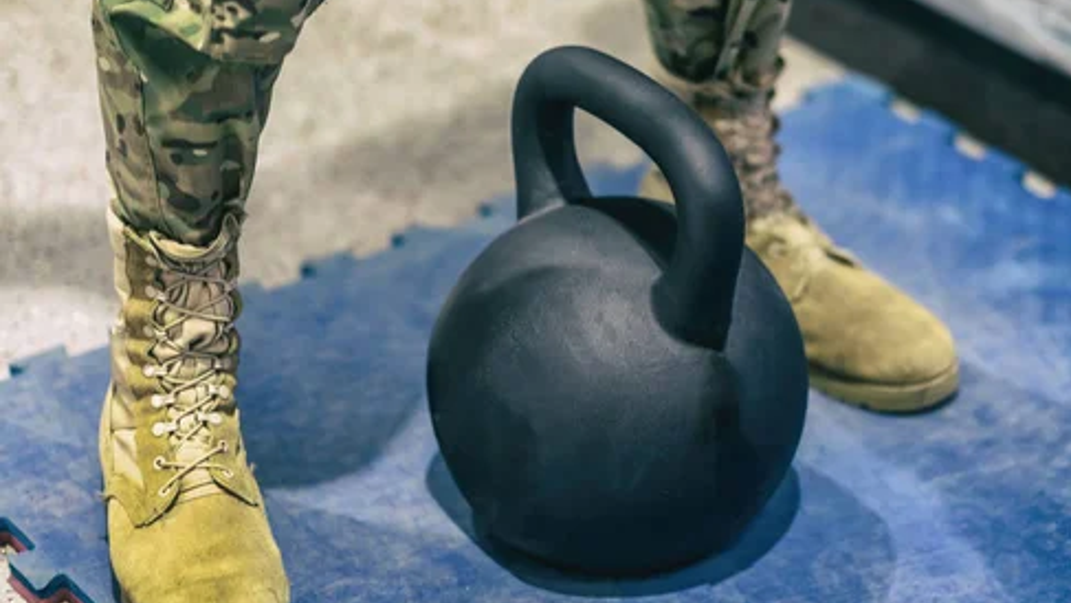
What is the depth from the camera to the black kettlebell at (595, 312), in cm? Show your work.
Edge pixels: (608, 54), (608, 577)
True span across the view ~ 31.8 cm
Span in pixels = 577 - 54 = 523 px
Focal length ~ 2710 px
Depth = focal length * true span / span in pixels = 2710 * 31.8 / 523 = 164.8 cm
